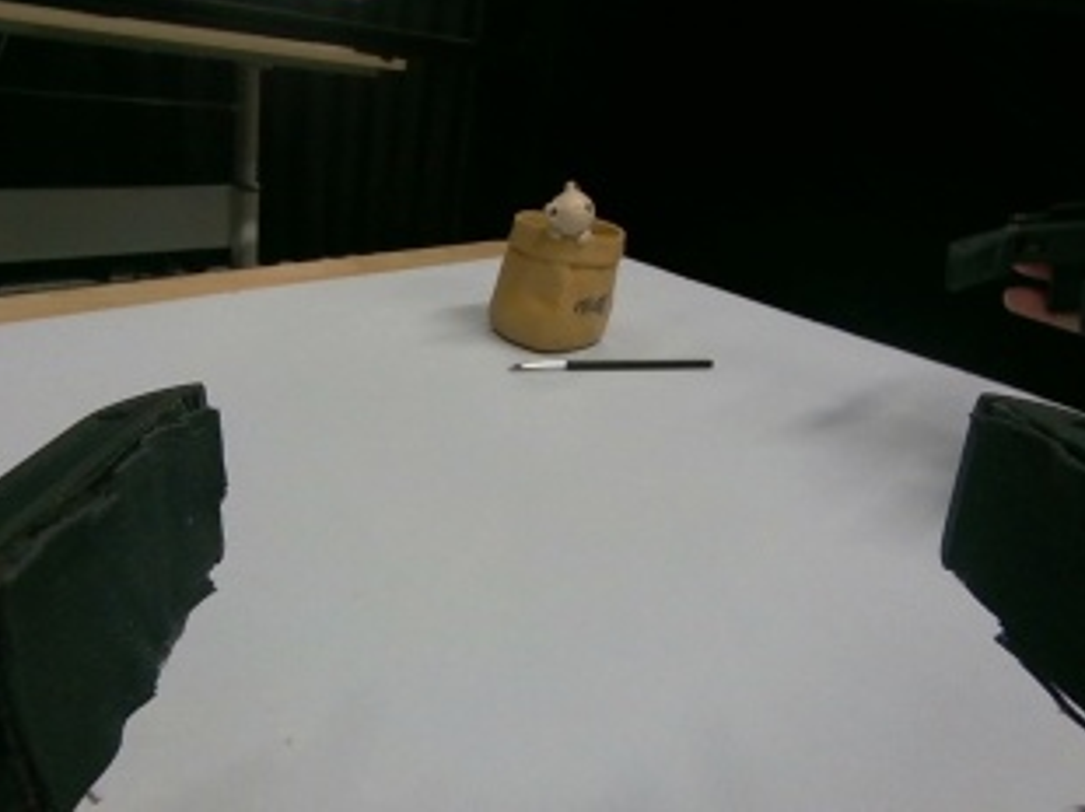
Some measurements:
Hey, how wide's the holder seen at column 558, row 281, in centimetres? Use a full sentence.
Side to side, the width of the holder seen at column 558, row 281 is about 7.3 cm.
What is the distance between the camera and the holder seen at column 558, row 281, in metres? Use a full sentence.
Measured from the camera, the holder seen at column 558, row 281 is 0.476 m away.
